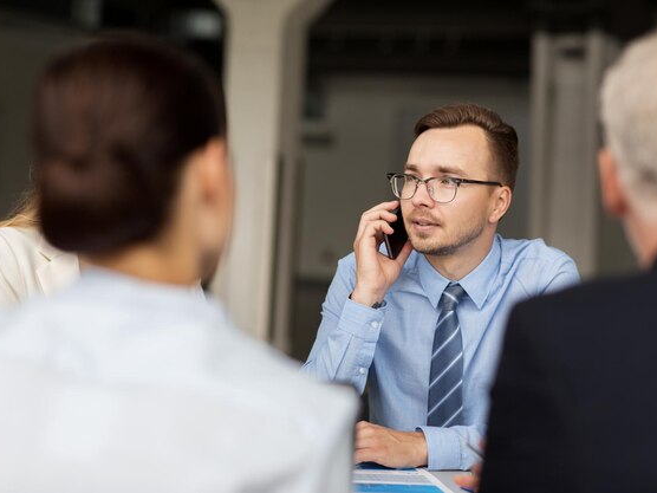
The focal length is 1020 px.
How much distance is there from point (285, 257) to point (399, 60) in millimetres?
9156

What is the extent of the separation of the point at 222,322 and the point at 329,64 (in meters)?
16.9

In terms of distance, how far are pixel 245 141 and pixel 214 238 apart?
24.0 feet

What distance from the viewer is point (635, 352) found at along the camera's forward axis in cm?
128

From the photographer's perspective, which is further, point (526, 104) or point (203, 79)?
point (526, 104)

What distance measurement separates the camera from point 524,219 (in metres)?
18.3

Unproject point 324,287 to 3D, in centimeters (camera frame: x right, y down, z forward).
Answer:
(-8, 82, 2028)

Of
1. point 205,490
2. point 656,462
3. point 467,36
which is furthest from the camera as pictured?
point 467,36

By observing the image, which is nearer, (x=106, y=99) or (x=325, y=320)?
(x=106, y=99)

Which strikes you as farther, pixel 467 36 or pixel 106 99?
pixel 467 36

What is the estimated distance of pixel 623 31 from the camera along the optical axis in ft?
36.5

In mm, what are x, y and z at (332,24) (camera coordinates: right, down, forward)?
(61, -3269, 15001)

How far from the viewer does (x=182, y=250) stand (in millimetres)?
1280

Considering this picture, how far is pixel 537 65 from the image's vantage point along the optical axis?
11327mm

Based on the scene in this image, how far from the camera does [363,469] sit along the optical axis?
7.48 feet

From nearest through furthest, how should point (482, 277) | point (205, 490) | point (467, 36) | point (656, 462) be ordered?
point (205, 490) < point (656, 462) < point (482, 277) < point (467, 36)

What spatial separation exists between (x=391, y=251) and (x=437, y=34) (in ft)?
42.4

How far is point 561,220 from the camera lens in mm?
10758

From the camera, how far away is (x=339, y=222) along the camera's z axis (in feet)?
66.4

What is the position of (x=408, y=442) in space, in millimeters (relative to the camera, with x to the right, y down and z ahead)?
(184, 453, 2353)

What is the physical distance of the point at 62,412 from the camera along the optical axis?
1088 mm

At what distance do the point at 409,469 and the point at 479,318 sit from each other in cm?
66

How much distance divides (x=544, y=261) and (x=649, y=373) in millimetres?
1722
